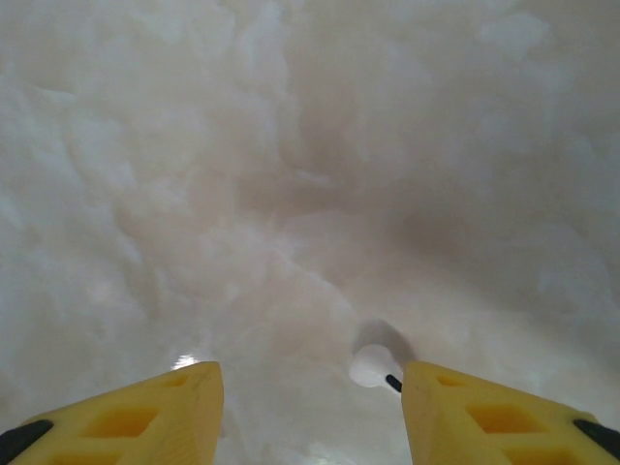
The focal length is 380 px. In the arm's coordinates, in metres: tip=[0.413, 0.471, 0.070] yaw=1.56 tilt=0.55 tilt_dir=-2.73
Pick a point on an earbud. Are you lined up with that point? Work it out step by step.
Earbud: pixel (370, 365)
Going straight down, the gripper lands at: (345, 336)
Error right in the image ≈ 0.009 m
Error up in the image ≈ -0.011 m
Image right, in the arm's axes = (cos(yaw), sin(yaw)) = (cos(1.56), sin(1.56)) = (0.011, 1.000)
Image up, in the arm's axes = (-sin(yaw), cos(yaw)) = (-1.000, 0.011)
Move = error right × image right + error up × image up = 0.009 × (0.011, 1.000) + (-0.011) × (-1.000, 0.011) = (0.011, 0.009) m
Target = tip + move = (0.413, 0.471) + (0.011, 0.009) = (0.424, 0.480) m
Distance to move = √(0.011² + 0.009²) = 0.014 m
Lined up (within 0.02 m)? 0.014 < 0.02, so yes
